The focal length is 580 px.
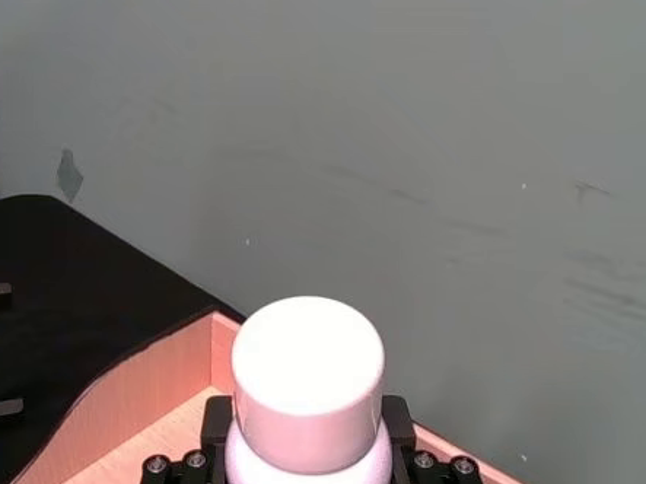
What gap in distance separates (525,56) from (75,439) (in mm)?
324

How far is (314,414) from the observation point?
0.114 meters

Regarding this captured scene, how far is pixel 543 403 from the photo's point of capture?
1.332ft

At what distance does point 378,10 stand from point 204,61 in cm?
19.0

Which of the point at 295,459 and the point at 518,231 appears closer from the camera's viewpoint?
the point at 295,459

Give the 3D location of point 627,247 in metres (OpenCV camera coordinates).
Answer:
(0.173, 0.003, 0.340)

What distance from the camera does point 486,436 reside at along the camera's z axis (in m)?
0.446

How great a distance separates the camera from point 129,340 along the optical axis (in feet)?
1.726

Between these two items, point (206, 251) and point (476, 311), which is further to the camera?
point (206, 251)

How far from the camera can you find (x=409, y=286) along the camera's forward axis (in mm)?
448

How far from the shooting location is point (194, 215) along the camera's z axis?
596mm

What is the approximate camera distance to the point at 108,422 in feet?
0.967

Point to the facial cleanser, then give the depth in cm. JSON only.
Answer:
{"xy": [305, 375], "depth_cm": 12.1}

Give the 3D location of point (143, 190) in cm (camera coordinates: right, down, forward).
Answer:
(-20.6, -5.9, 64.5)

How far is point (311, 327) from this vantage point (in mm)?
133

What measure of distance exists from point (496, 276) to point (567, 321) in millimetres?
52

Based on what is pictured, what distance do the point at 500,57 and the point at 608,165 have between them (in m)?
0.088

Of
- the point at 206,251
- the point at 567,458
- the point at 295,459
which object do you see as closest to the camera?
the point at 295,459
